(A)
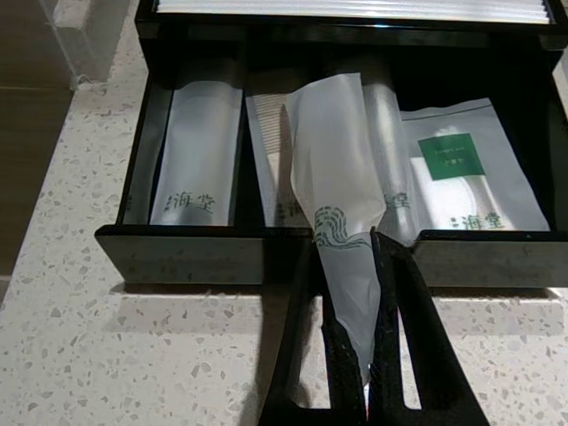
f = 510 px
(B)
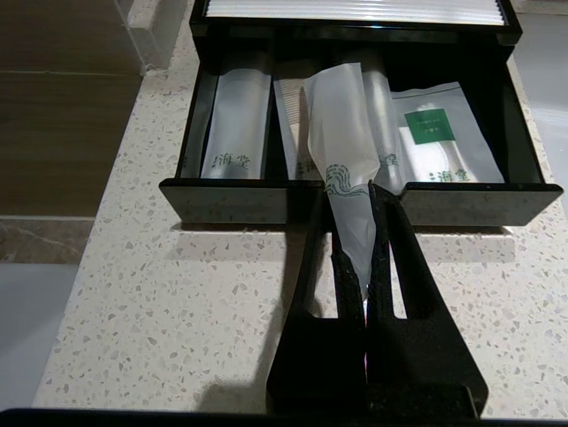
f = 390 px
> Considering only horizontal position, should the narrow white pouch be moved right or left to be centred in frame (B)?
Left.
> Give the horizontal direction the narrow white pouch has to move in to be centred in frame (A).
Left.
